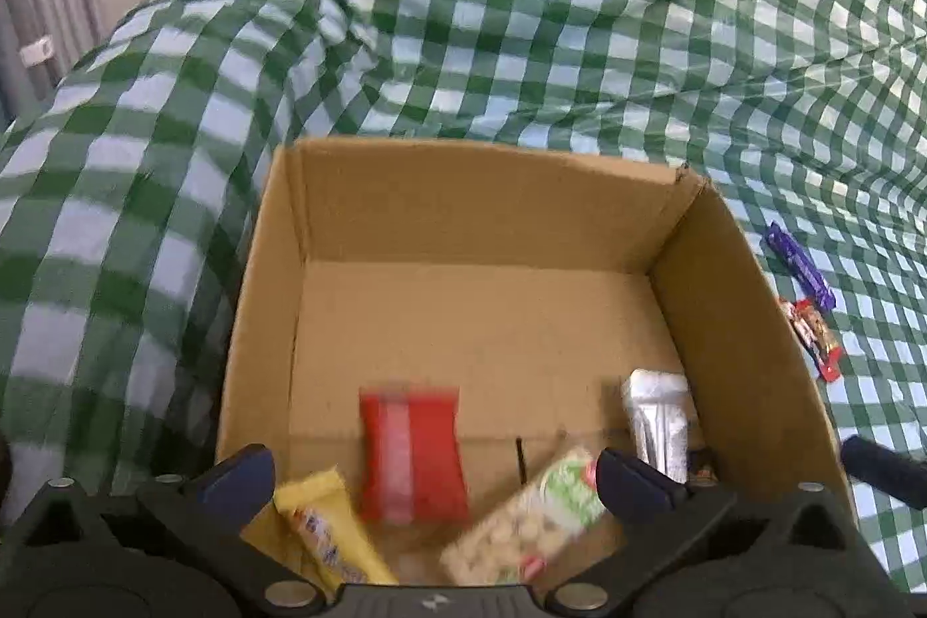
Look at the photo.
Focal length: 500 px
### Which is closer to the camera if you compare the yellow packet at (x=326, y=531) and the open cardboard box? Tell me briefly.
Looks like the yellow packet.

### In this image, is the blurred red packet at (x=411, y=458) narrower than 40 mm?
no

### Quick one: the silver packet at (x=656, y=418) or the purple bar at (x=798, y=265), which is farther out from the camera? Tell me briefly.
It would be the purple bar.

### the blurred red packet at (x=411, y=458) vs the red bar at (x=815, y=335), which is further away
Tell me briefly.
The red bar is further.

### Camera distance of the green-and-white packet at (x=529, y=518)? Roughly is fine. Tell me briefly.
Roughly 233 mm from the viewpoint.

